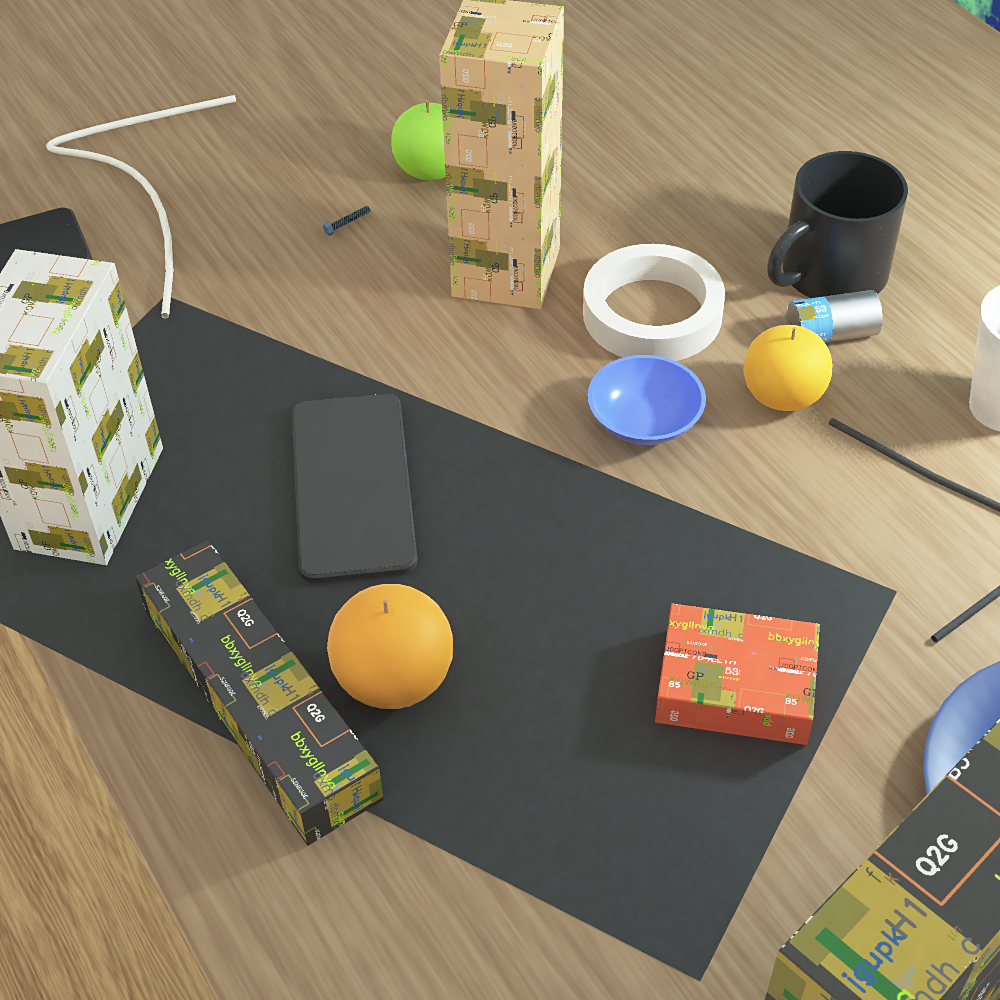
Next, the distance between the bowl at (646, 399) and the bolt at (344, 220). I need it in mm. No need to be exact.
298

What depth would a depth sensor at the camera report for the phone at (352, 489) (mm)? No need to be exact.
1063

what is distance of the surface at (828, 346) to the camera
I need it in mm. No need to be exact.
1156

